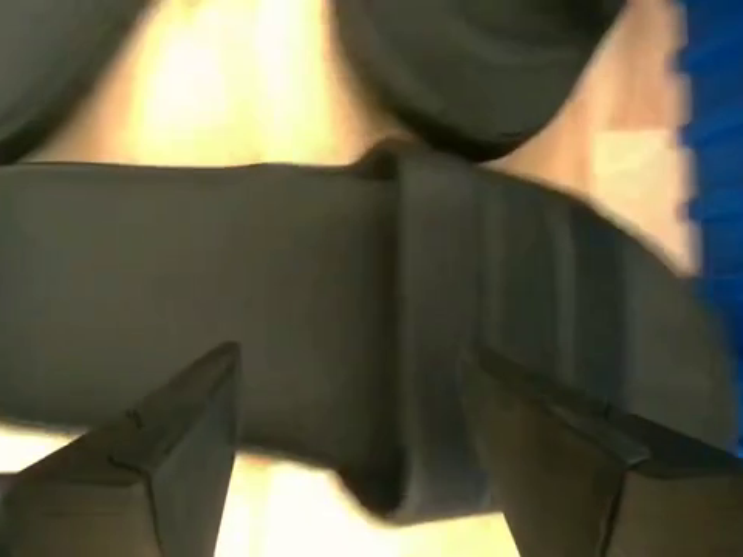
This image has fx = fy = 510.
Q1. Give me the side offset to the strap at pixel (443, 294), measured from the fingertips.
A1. Roughly 1.1 in right for the strap at pixel (443, 294).

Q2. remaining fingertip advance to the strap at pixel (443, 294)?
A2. 1.7 in or so.

